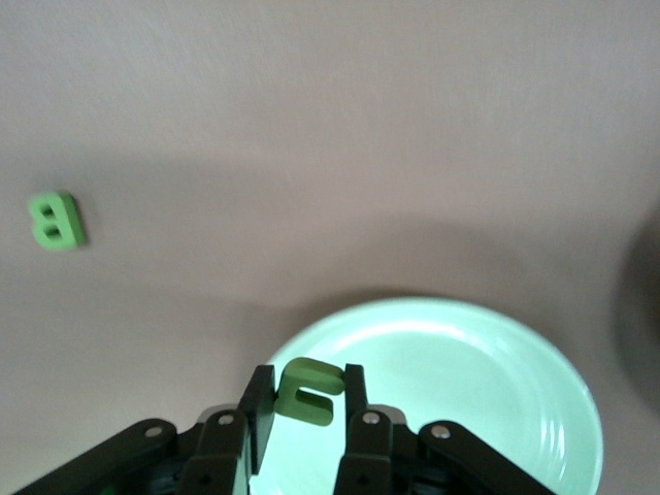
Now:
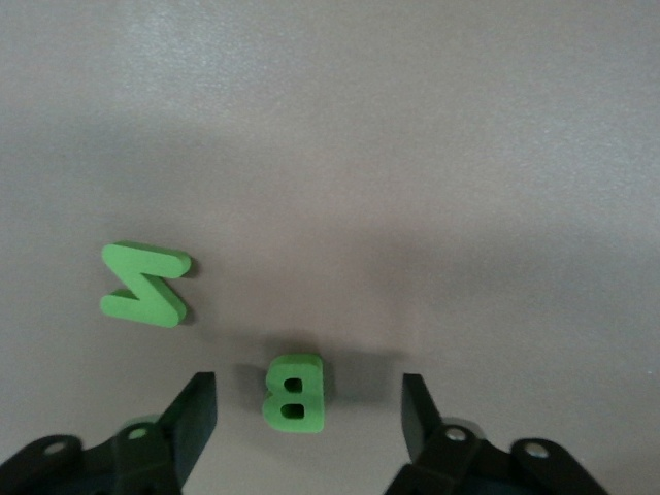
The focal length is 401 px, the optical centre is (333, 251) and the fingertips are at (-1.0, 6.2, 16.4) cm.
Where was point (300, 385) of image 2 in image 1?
[53, 213]
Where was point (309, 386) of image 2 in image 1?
[58, 212]
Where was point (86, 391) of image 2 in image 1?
out of view
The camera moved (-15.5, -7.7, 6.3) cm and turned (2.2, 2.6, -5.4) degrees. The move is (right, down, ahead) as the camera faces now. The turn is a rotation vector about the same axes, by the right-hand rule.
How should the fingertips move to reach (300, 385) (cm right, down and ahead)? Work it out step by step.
Match in image 1: (53, 213)
Lens distortion: small
Without the rotation = (53, 213) rotated by (-2.2, -2.6, 5.4) degrees = (31, 200)
Disparity in x = 31 − 300 = -269 px
Pixels from centre = 31 − 333 = -302 px
Depth = (focal length × move right − pixels from centre × move ahead) ÷ disparity = (401 × (-15.5) − (-302) × 6.3) ÷ (-269) = (-6215.5 − (-1902.6)) ÷ (-269) = -4312.9 ÷ (-269) = 16.0 cm
Right of the camera = (x − centre x) × depth ÷ focal length = (300 − 333) × 16.0 ÷ 401 = -1.3 cm
Down from the camera = (y − centre y) × depth ÷ focal length = (385 − 251) × 16.0 ÷ 401 = 5.3 cm
From the fingertips = (right, down, depth) − fingertips = (-1.3, 5.3, 16.0) − (-1.0, 6.2, 16.4) = (-0.3, -0.9, -0.4) cm
Is that point where the fingertips would close? yes
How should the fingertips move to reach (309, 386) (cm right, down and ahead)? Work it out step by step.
Match in image 1: (58, 212)
Lens distortion: small
Without the rotation = (58, 212) rotated by (-2.2, -2.6, 5.4) degrees = (36, 199)
Disparity in x = 36 − 309 = -273 px
Pixels from centre = 36 − 333 = -297 px
Depth = (focal length × move right − pixels from centre × move ahead) ÷ disparity = (401 × (-15.5) − (-297) × 6.3) ÷ (-273) = (-6215.5 − (-1871.1)) ÷ (-273) = -4344.4 ÷ (-273) = 15.9 cm
Right of the camera = (x − centre x) × depth ÷ focal length = (309 − 333) × 15.9 ÷ 401 = -1.0 cm
Down from the camera = (y − centre y) × depth ÷ focal length = (386 − 251) × 15.9 ÷ 401 = 5.4 cm
From the fingertips = (right, down, depth) − fingertips = (-1.0, 5.4, 15.9) − (-1.0, 6.2, 16.4) = (0.0, -0.8, -0.5) cm
Is that point where the fingertips would close? yes
